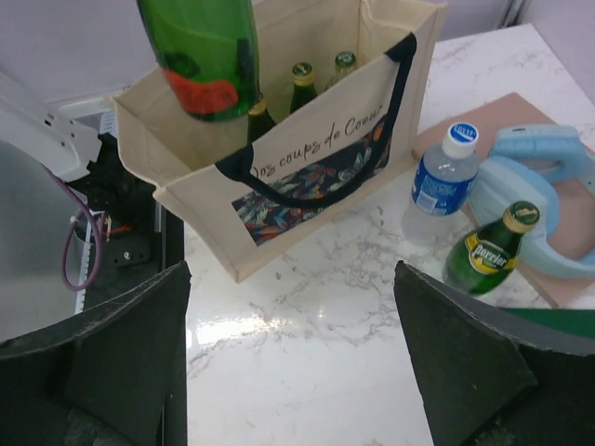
If the camera rolled a half turn around its lens axis, which side of the image would the bottle cap at (459, 143) be on, right or left?
Answer:
Left.
Which way should the wrist shift in the image, right or left, to go from hovering above the bottle cap at (459, 143) to hovering above the gold cap at (302, 70)?
Answer:
Left.
Seen from the camera, in which direction would pushing the green-capped bottle at (482, 259) sideways first bring it nearer to the gold cap at (302, 70): left or right?
Answer:
Left.
